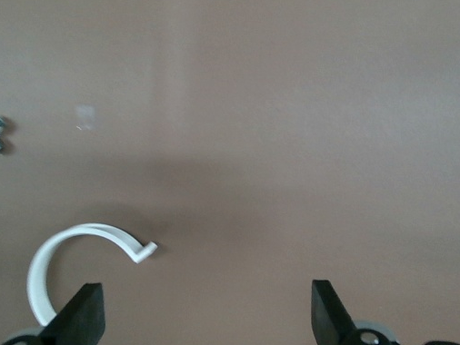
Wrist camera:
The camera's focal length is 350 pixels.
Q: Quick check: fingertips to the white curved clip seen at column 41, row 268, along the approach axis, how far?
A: 0.29 m
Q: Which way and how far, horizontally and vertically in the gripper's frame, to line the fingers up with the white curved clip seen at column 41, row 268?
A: left by 0.24 m, then down by 0.11 m
